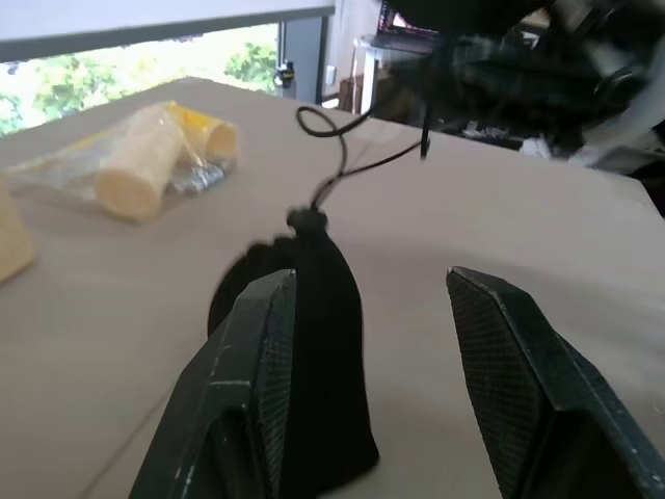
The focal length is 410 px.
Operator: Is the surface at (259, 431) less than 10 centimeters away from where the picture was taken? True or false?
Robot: true
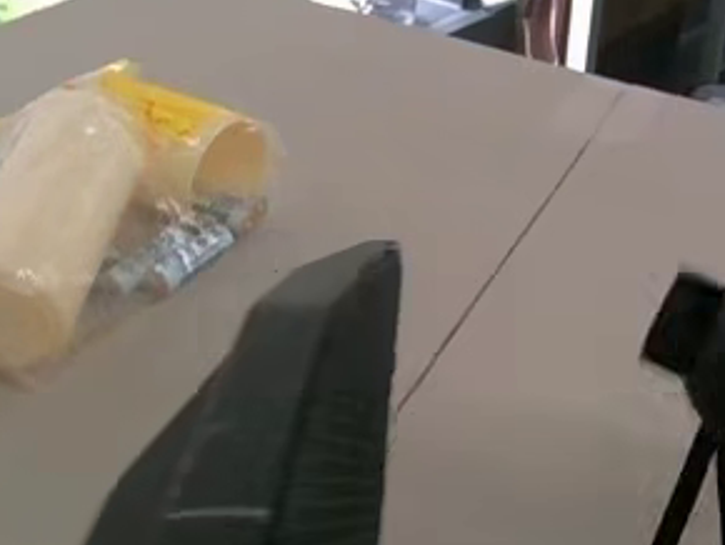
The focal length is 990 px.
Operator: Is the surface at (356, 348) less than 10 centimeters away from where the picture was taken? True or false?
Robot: true
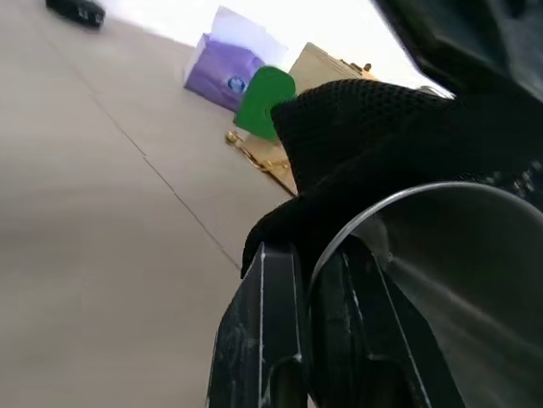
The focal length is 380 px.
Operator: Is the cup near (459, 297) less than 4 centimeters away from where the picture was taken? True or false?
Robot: false
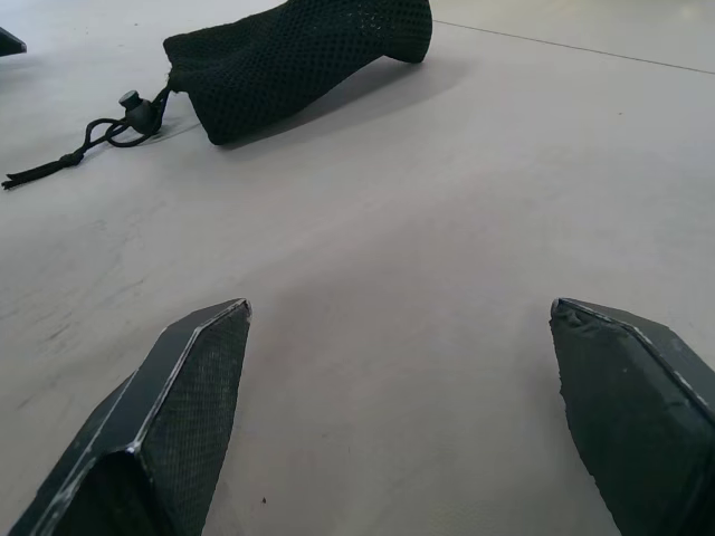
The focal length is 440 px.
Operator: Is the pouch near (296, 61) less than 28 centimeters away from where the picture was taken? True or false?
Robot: true
